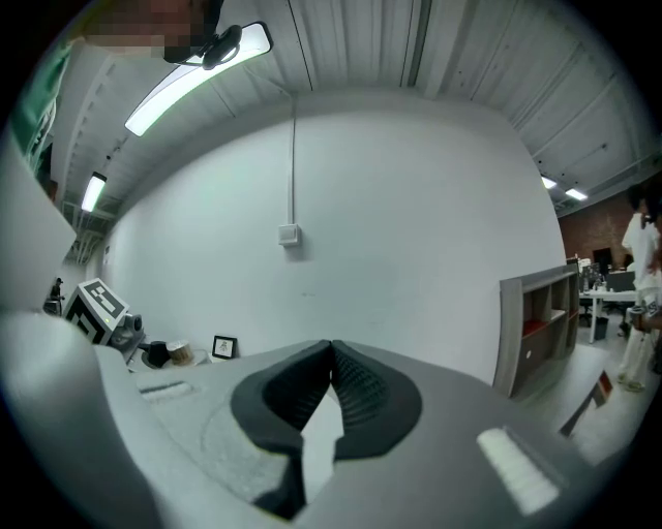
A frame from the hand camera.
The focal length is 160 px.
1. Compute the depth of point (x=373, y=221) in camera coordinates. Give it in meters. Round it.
It's roughly 0.67 m from the lens.
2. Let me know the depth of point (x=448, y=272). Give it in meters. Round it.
That's 0.60 m.
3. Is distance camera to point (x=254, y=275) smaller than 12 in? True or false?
False
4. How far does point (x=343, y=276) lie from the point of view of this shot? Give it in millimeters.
Roughly 656 mm.
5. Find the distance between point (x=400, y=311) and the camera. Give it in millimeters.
Roughly 610 mm from the viewpoint.
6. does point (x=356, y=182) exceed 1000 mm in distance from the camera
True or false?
False
